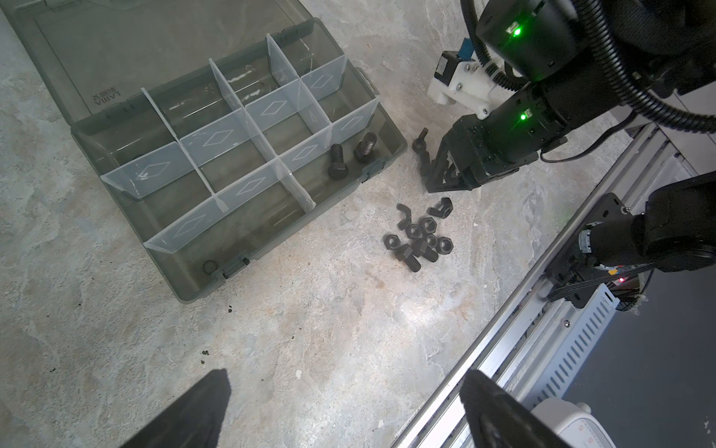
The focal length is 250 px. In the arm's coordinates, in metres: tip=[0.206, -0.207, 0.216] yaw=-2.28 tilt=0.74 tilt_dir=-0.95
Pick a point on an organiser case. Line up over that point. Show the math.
Organiser case: pixel (116, 58)
Where the gripper would land: (309, 326)
Gap right in the image ≈ -0.244 m
Gap up in the image ≈ 0.297 m
Image right, in the arm's axes = (cos(yaw), sin(yaw)) = (cos(-2.28), sin(-2.28)) = (-0.651, -0.759)
Image up, in the arm's axes = (-sin(yaw), cos(yaw)) = (0.759, -0.651)
Move = gap right * image right + gap up * image up = -0.244 * (-0.651, -0.759) + 0.297 * (0.759, -0.651) = (0.384, -0.008) m
Goal = tip + move = (0.206, -0.207) + (0.384, -0.008) = (0.590, -0.215) m
Distance to move = sqrt(0.384^2 + (-0.008)^2) = 0.384 m
Lined up before moving (within 0.02 m)? 0.384 >= 0.02, so no
